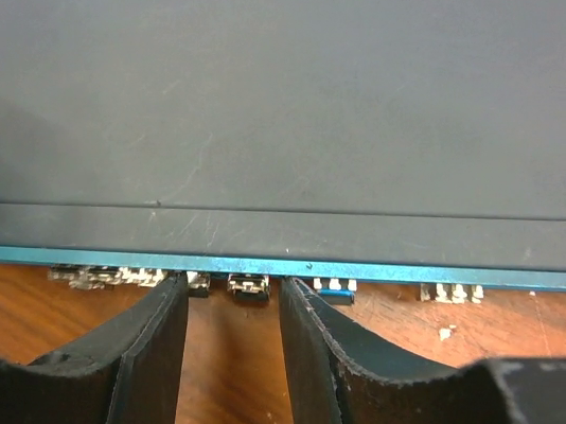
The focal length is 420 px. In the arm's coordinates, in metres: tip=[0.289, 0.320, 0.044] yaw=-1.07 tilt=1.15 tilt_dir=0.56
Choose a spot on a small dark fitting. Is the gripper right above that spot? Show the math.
Small dark fitting: at (248, 285)
Spot straight below the gripper: (231, 280)
Offset right in the picture ≈ 0.007 m
Offset up in the picture ≈ -0.004 m
Picture right, in the arm's axes = (cos(yaw), sin(yaw)) = (cos(-1.07), sin(-1.07)) = (0.480, -0.877)
Picture up, in the arm's axes = (-sin(yaw), cos(yaw)) = (0.877, 0.480)
Move = offset right * picture right + offset up * picture up = 0.007 * (0.480, -0.877) + (-0.004) * (0.877, 0.480) = (0.000, -0.008) m
New position = tip + move = (0.289, 0.320) + (0.000, -0.008) = (0.289, 0.312) m
Distance to move = sqrt(0.000^2 + (-0.008)^2) = 0.008 m
Lined up (within 0.02 m)? 0.008 < 0.02, so yes
